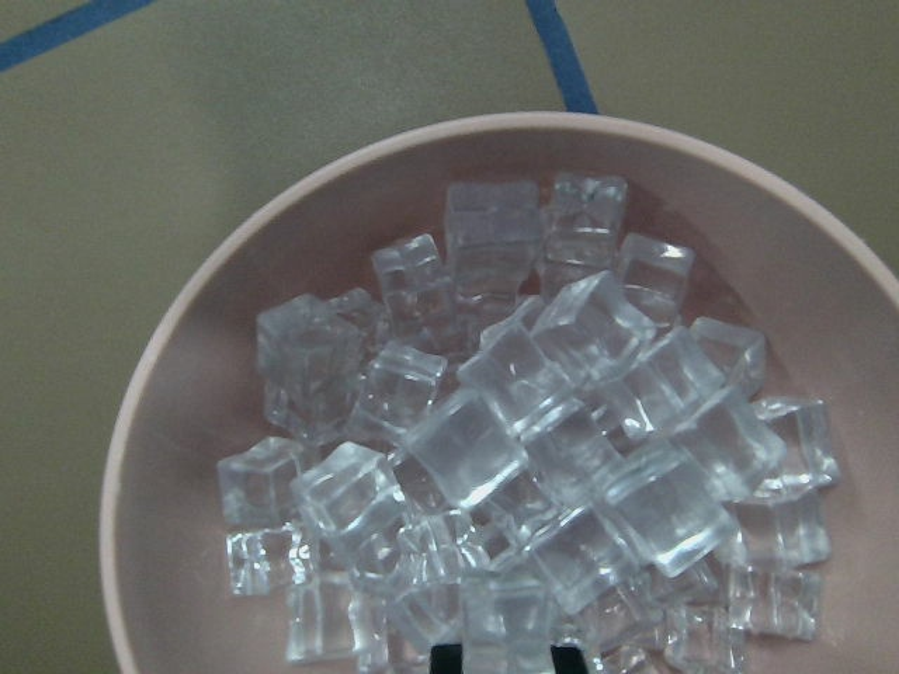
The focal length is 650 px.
<question>Estimate depth: the ice @ (254, 476). Tell me briefly.</question>
<answer>That's 7.5 in.</answer>
<question>I'd like to know the width of the ice @ (254, 476). Tell me briefly.</question>
<answer>About 0.8 in.</answer>
